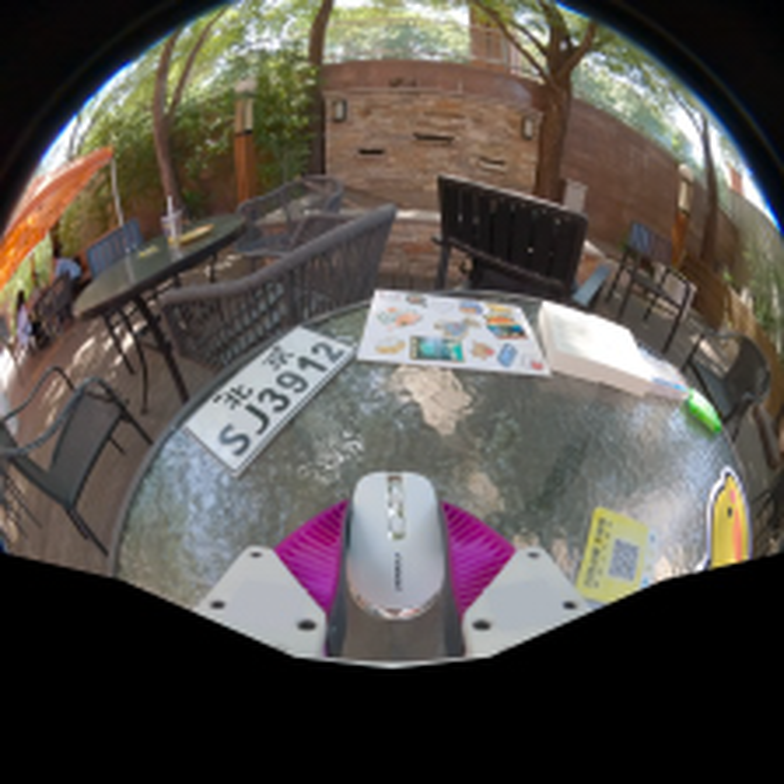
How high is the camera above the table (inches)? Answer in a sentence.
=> The camera is 7.9 in above the table.
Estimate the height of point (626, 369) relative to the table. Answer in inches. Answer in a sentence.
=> Point (626, 369) is 1.1 in above the table.
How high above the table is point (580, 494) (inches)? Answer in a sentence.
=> Relative to the table, the height of point (580, 494) is 0.0 in.
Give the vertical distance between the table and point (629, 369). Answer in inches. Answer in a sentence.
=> Measured up from the table, point (629, 369) is at 1.1 in.
